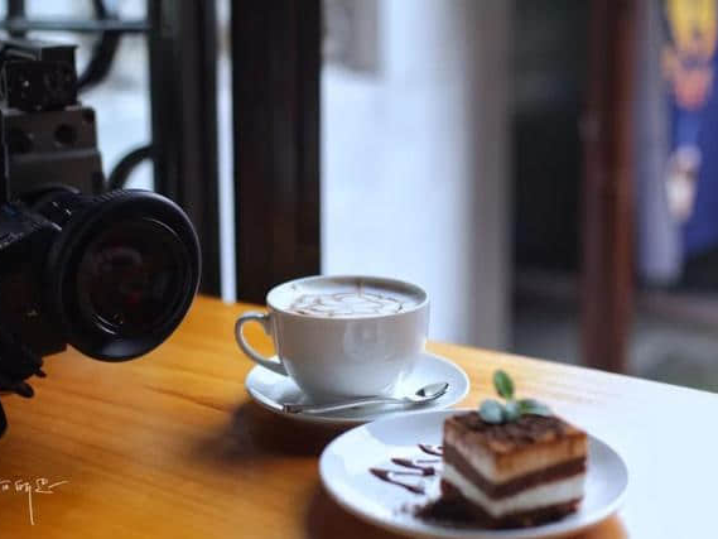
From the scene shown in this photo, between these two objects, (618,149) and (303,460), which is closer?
(303,460)

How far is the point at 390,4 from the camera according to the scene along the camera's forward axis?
205 cm

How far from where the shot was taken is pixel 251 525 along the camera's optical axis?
0.57 meters

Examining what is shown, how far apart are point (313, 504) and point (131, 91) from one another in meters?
1.00

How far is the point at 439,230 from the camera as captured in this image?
2.34 metres

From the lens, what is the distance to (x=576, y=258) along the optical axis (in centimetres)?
299

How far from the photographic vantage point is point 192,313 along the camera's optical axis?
3.18ft

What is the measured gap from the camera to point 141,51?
1425mm

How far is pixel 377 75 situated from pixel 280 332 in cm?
141

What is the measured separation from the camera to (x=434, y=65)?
224 cm

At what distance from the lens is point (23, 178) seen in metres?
0.81

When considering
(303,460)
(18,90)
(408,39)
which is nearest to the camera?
(303,460)

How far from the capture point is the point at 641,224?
2612mm

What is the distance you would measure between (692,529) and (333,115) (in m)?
1.46

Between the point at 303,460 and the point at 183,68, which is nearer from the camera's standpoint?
the point at 303,460

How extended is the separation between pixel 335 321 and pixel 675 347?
226cm

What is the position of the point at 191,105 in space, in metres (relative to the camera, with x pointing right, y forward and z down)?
(-0.18, 1.10, -0.17)

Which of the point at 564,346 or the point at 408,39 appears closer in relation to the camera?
the point at 408,39

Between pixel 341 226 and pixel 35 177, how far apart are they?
1201 mm

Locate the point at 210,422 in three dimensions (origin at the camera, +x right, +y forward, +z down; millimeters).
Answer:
(-104, 729, 107)

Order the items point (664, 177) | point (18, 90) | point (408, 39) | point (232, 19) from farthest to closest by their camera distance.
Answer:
point (664, 177)
point (408, 39)
point (232, 19)
point (18, 90)

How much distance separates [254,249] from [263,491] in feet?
1.69

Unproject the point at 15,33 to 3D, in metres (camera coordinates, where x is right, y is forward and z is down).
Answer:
(-0.38, 1.14, -0.26)
